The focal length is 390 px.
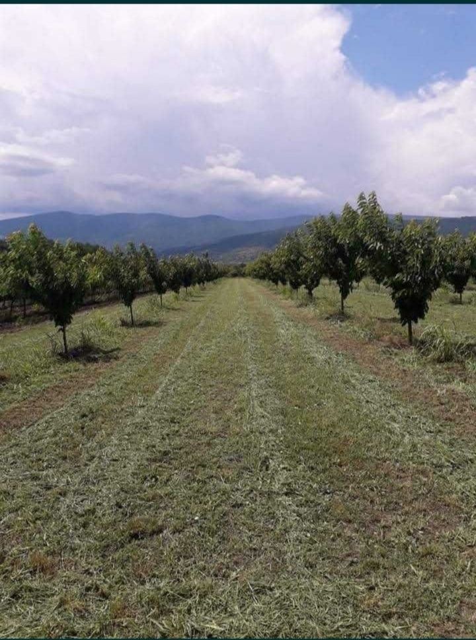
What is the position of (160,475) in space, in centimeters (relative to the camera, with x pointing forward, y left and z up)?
(600, 120, -240)

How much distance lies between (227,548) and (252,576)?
511mm

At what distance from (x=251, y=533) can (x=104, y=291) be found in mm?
51496

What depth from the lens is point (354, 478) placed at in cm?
579

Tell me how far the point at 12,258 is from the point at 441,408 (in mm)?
16087

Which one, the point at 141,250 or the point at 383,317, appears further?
the point at 141,250

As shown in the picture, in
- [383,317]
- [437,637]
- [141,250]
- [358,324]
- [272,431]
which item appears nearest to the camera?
[437,637]

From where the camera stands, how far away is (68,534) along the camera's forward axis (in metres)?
4.71

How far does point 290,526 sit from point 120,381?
24.6ft

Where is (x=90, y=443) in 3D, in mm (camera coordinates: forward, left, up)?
(7082, 2690, -2267)

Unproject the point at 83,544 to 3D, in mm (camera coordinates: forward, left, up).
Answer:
(4531, 1806, -2626)

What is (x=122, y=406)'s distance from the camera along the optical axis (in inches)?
355

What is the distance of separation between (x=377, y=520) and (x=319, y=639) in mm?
1877

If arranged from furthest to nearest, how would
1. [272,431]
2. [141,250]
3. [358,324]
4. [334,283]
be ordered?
1. [334,283]
2. [141,250]
3. [358,324]
4. [272,431]

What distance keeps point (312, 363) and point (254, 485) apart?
22.5ft

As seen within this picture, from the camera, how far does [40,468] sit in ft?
20.7

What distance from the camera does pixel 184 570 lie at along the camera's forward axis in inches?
163

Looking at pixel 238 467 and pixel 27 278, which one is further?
pixel 27 278

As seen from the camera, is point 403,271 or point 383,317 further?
point 383,317

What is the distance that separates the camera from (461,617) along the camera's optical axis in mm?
3523

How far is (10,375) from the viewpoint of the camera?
38.1ft

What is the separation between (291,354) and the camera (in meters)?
13.4

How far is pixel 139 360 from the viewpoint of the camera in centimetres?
1354
